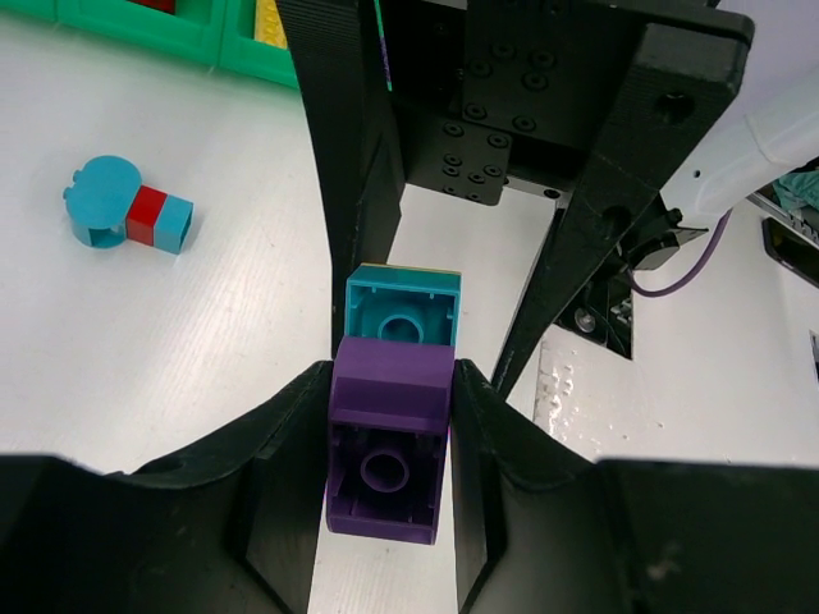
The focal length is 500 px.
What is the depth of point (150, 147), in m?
0.41
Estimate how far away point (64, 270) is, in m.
0.35
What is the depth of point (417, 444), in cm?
13.4
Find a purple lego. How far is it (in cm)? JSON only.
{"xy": [390, 390], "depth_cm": 12.6}
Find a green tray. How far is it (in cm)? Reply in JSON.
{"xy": [188, 35], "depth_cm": 41.8}
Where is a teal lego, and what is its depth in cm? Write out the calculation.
Position in the image: (411, 306)
Endpoints: (347, 299), (459, 309)
Size in the image = √((459 - 347)² + (309 - 299)²) = 112 px
True size ≈ 3.1 cm
Depth = focal length · true size / size in the image = 500 · 3.1 / 112 = 13.8 cm
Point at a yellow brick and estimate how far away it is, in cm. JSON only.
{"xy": [269, 22], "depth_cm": 49.5}
